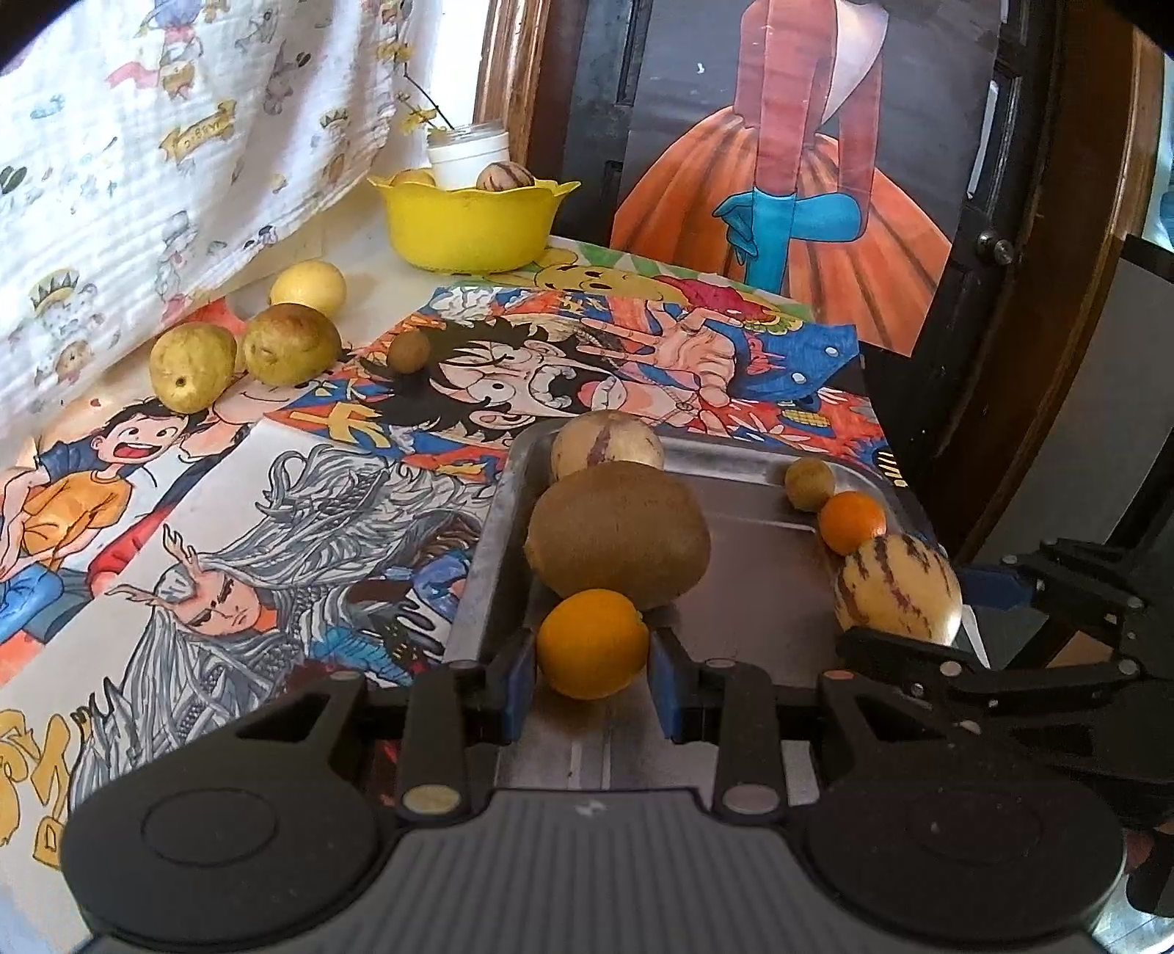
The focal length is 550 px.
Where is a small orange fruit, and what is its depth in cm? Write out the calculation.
Location: (591, 643)
Edges: (567, 597), (615, 693)
Size in the image = sqrt((615 - 567)**2 + (693 - 597)**2) = 107 px
Actual size ~ 3.0 cm
Depth = focal length * actual size / size in the image = 550 * 3.0 / 107 = 15.4 cm
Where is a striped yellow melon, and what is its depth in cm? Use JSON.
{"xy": [899, 595], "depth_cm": 16.6}
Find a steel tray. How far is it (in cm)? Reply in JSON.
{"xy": [742, 557], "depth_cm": 23.3}
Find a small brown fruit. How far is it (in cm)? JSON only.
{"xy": [408, 351], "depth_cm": 31.7}
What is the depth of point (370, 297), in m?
0.433
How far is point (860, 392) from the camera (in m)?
0.382
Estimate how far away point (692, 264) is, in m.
0.838
